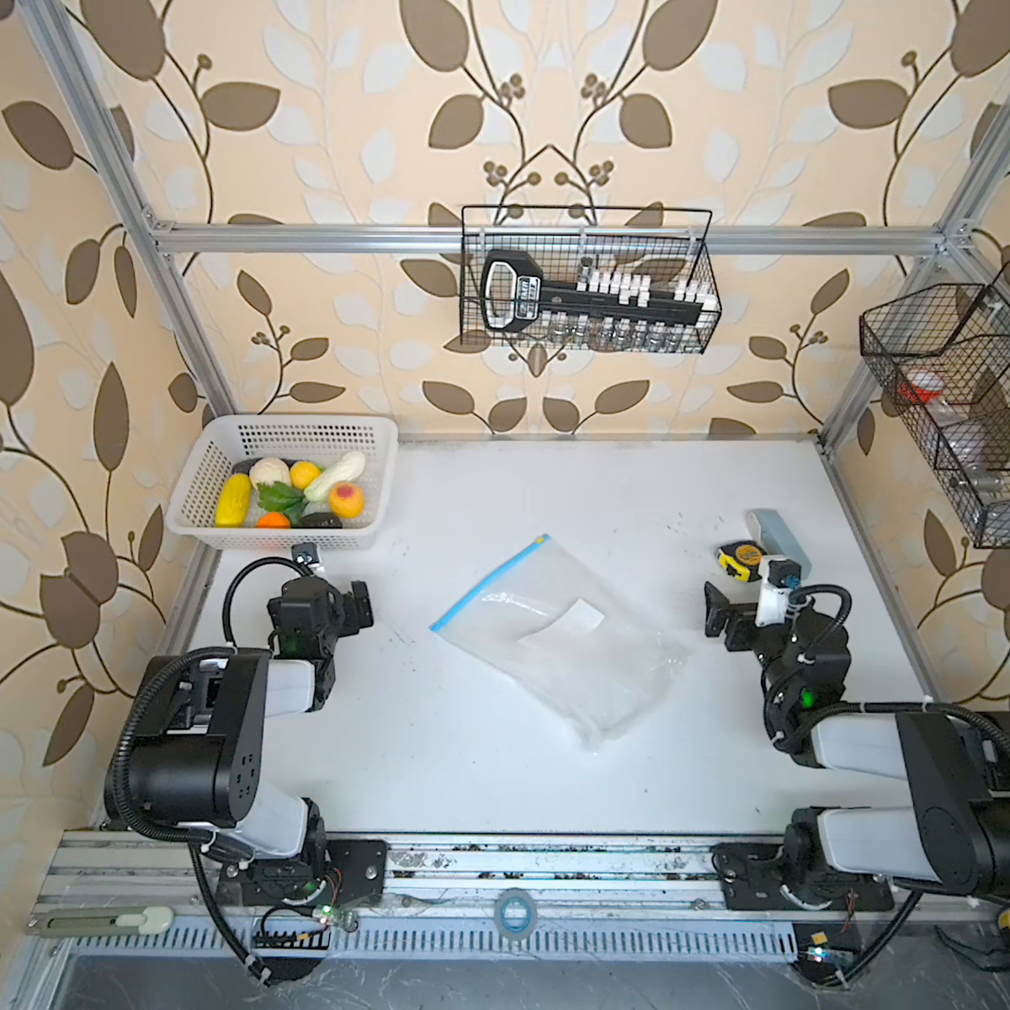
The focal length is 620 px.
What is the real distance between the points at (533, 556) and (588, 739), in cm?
32.3
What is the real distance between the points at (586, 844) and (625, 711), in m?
0.19
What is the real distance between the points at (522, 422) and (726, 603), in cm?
56.8
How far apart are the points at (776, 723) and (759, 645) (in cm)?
11.0
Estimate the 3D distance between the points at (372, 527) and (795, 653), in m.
0.62
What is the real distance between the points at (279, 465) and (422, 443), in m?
0.28
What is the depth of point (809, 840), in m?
0.67
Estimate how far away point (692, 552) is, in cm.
105.9
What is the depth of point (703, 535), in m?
1.10
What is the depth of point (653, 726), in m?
0.88
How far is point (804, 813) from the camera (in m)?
0.68
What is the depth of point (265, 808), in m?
0.58
